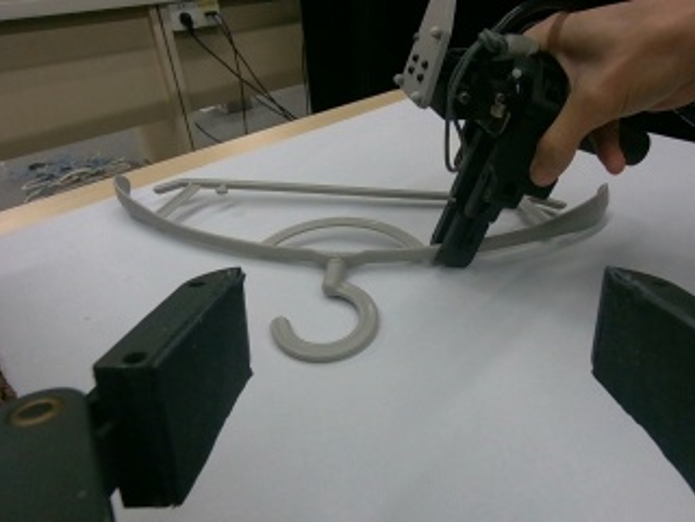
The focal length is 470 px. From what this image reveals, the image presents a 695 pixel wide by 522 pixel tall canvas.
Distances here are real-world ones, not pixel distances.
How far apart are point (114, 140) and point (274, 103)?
87.0 centimetres

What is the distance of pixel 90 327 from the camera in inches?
11.76

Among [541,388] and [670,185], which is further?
[670,185]

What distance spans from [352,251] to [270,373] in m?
0.121

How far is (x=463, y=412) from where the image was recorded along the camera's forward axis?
22.9 cm

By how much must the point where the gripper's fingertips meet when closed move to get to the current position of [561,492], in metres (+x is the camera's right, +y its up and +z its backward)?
(0.072, -0.092, -0.081)

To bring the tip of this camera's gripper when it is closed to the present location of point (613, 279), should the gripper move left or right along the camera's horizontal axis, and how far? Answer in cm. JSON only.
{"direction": "right", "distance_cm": 3.3}

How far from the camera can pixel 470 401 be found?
23.4 cm

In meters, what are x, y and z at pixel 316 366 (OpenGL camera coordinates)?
(-0.017, -0.058, -0.260)

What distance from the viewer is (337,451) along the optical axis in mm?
217

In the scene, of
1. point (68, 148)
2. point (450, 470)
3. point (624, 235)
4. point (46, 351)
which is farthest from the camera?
point (68, 148)

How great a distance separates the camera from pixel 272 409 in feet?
0.784

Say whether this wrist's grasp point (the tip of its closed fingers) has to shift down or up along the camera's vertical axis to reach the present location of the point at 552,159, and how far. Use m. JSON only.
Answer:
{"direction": "up", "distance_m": 0.060}

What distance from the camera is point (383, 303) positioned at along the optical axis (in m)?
0.299

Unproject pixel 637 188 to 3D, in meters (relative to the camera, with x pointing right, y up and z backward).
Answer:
(0.259, 0.065, -0.400)

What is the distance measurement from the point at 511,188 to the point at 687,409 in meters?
0.211

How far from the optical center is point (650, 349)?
3.12 inches

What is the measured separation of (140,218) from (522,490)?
34.3cm

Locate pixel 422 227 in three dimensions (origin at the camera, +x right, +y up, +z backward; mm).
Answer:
(60, 27, -369)

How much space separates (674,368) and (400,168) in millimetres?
398

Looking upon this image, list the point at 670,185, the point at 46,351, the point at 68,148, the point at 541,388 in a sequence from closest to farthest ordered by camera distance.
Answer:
the point at 541,388 → the point at 46,351 → the point at 670,185 → the point at 68,148

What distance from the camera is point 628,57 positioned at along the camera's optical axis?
0.226 meters

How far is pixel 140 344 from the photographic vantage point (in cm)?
7.1

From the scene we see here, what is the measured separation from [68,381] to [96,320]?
0.049 metres

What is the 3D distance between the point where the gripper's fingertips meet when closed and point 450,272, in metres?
0.216

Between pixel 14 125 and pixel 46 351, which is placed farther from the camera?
pixel 14 125

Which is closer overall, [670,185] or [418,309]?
[418,309]
